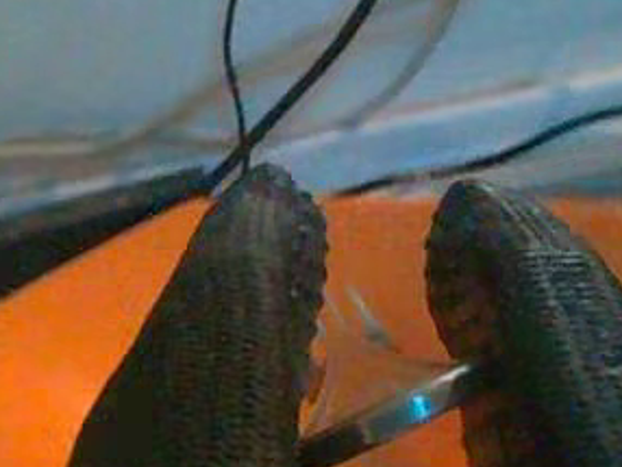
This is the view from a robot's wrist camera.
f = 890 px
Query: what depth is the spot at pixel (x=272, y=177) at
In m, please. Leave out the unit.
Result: 0.102
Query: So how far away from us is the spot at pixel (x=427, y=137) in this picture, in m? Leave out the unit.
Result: 0.489
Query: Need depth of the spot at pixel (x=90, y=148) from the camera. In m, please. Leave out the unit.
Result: 0.479
